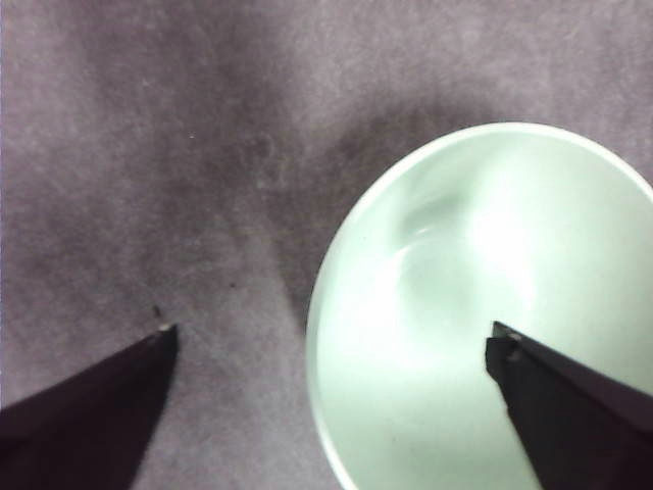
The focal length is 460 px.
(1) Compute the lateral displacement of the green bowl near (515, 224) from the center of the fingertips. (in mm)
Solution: right 75
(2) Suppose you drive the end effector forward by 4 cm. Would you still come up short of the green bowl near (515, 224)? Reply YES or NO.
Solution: YES
